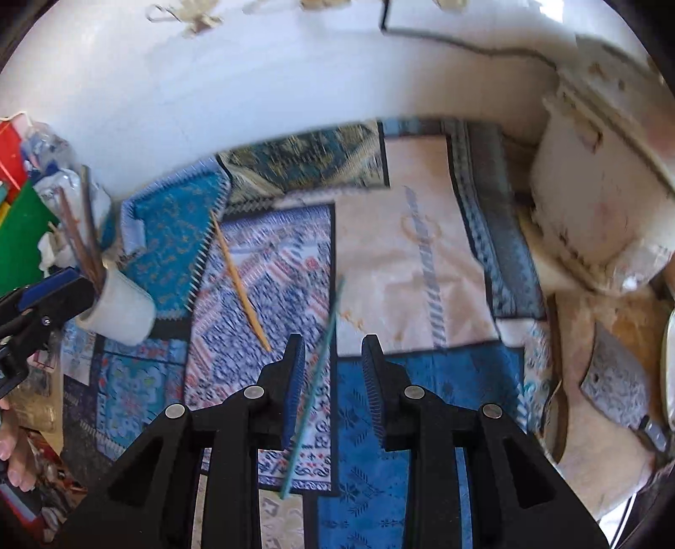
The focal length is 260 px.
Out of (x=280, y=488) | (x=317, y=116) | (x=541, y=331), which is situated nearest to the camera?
(x=280, y=488)

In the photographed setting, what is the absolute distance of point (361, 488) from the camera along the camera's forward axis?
17.7 centimetres

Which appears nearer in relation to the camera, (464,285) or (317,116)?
(464,285)

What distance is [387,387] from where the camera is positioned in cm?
8.1

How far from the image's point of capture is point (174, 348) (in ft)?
0.879

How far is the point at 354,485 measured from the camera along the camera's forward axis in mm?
180

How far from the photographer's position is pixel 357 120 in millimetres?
306

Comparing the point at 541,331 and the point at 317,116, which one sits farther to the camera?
the point at 317,116

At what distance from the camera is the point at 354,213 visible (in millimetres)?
315

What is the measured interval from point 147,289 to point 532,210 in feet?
1.811

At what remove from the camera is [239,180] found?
381 mm

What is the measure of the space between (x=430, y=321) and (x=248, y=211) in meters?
0.276

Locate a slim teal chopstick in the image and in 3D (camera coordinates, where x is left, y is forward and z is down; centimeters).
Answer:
[317,380], at (1.2, 23.2, 9.5)

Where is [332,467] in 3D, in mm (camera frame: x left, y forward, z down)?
(-2, 191, 170)

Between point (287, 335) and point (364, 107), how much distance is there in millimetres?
298

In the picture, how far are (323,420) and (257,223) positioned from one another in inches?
9.96

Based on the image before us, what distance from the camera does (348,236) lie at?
301 mm

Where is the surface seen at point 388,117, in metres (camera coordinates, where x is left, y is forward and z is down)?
(-0.079, 0.297, -0.219)
